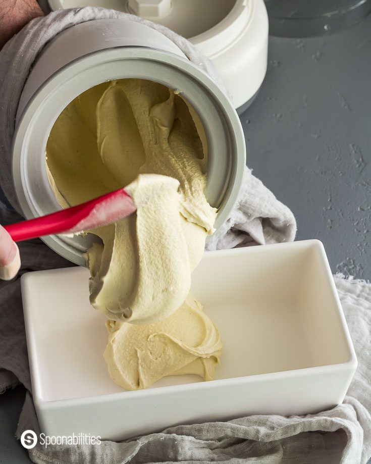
Quick check: width of the white rectangular ceramic dish, in centimetres? Roughly is fine. Number only.

13

Quick check: width of the cylindrical canister near column 109, row 63, in centimetres? Roughly is fine. Number only.

17

Where along the depth axis is the cylindrical canister near column 109, row 63, counting from the camera, in centimetres? Roughly is fine. Number only.

71

